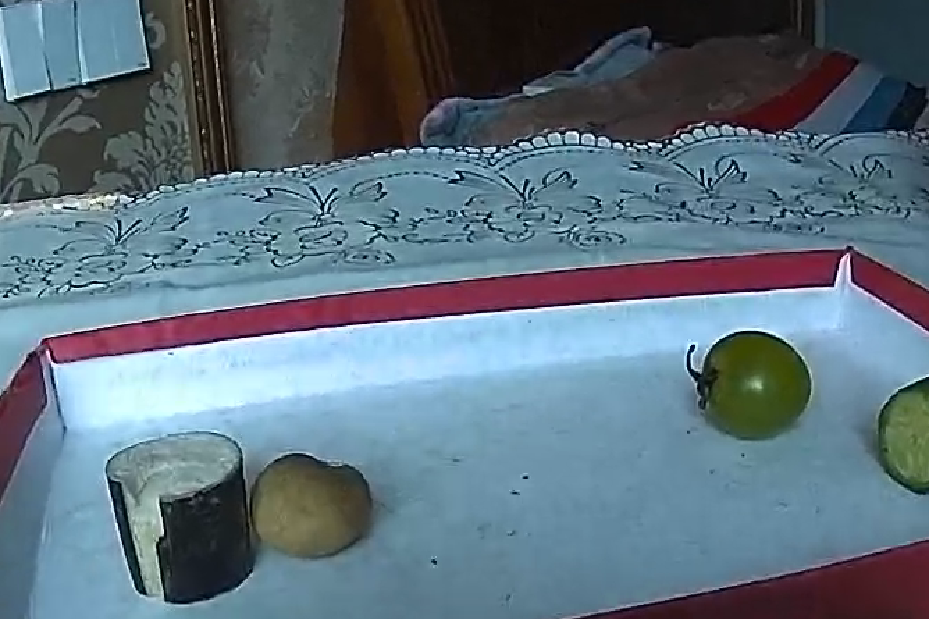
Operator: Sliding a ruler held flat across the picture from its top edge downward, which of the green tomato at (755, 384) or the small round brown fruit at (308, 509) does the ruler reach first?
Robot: the green tomato
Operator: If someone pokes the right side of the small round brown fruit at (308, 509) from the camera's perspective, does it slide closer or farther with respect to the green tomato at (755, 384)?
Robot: farther
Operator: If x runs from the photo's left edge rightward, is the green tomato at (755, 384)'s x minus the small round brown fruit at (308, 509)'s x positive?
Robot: yes
